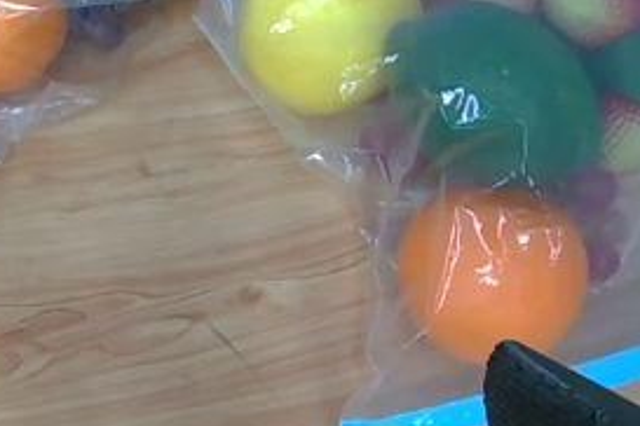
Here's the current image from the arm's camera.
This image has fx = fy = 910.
If the image were flipped horizontally, which would be further left, the green apple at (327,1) or the orange at (493,263)? Answer: the orange
If the orange at (493,263) is going to bump into the green apple by moving sideways, it has to move which way in the picture, right or left? Answer: left
If objects in the photo were listed from top to bottom, which of the green apple or the dark green fruit at (498,99) would come earlier? Answer: the green apple
